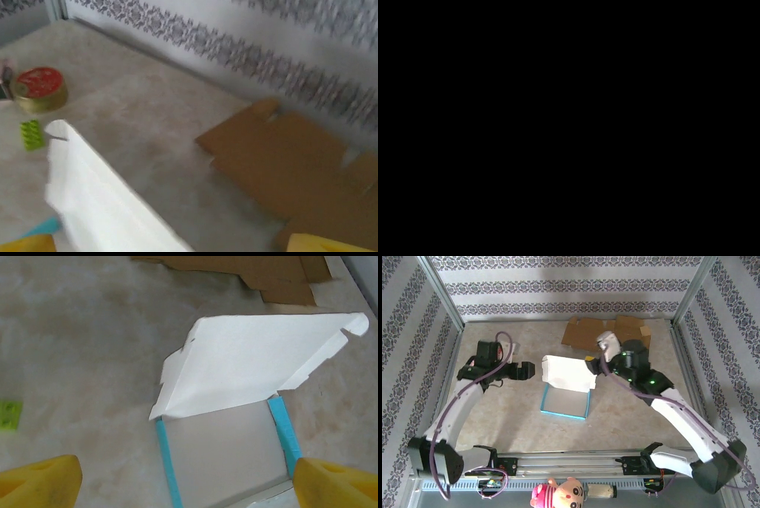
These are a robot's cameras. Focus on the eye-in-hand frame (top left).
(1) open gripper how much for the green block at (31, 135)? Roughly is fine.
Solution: For the green block at (31, 135), the width is 3 centimetres.
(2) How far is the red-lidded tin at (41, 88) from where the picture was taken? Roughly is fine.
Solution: The z-distance from the camera to the red-lidded tin at (41, 88) is 54 centimetres.
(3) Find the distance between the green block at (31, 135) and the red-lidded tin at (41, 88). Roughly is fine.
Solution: The distance of the green block at (31, 135) from the red-lidded tin at (41, 88) is about 10 centimetres.
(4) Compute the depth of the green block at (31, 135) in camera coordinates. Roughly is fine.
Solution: The distance from the camera to the green block at (31, 135) is 50 centimetres.
